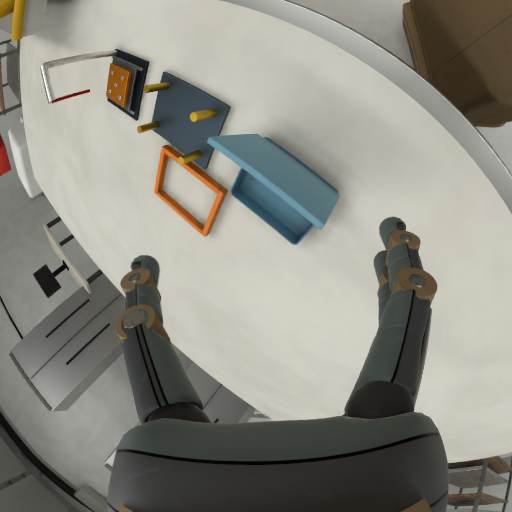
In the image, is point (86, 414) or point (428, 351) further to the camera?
point (86, 414)

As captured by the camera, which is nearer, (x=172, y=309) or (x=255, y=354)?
(x=255, y=354)

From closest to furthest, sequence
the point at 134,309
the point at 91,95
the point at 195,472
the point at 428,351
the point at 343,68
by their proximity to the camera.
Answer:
1. the point at 195,472
2. the point at 134,309
3. the point at 343,68
4. the point at 428,351
5. the point at 91,95

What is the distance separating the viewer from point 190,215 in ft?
1.814

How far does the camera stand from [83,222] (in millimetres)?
1079

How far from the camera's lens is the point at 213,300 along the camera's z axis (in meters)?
0.734

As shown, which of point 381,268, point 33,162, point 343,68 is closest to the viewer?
point 381,268

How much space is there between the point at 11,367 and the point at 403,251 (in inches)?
226.90

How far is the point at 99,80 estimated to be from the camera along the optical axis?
1.483 feet

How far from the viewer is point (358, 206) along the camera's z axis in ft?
1.124

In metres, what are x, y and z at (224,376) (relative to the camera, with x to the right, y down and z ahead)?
(-0.165, 0.630, 1.169)

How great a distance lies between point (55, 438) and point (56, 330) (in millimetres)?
2516

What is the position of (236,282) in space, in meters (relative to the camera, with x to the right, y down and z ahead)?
(-0.049, 0.067, 0.615)

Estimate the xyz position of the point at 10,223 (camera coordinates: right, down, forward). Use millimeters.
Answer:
(-6199, -821, 3923)

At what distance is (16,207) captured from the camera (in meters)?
4.093

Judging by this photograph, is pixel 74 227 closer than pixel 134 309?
No

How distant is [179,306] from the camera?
0.915 m

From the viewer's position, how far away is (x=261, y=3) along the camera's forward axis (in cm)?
21.7

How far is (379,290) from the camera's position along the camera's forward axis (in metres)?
0.100

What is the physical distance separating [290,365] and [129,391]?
433.4 cm

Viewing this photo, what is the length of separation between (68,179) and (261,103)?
1.107 meters

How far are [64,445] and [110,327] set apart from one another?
9.447ft

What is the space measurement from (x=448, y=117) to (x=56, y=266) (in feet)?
19.948
